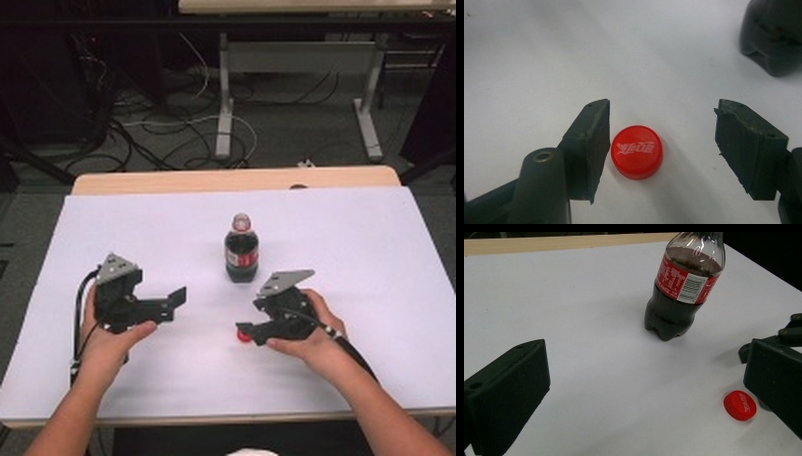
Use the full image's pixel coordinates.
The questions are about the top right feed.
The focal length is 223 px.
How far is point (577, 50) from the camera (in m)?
0.181
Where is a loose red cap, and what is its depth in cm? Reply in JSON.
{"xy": [638, 152], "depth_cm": 12.2}
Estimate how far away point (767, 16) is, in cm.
12.8
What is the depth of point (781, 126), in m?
0.137
